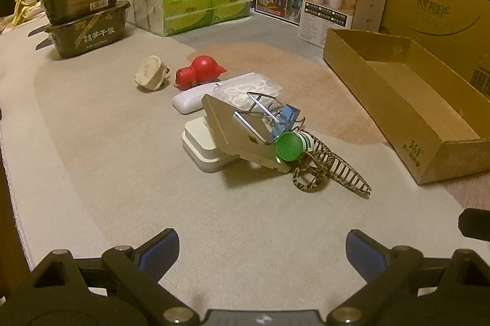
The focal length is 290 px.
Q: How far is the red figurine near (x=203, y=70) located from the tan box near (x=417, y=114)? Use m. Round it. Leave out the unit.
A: 0.29
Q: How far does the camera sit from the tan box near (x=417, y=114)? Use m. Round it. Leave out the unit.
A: 0.29
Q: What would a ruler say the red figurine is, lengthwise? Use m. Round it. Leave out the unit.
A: 0.06
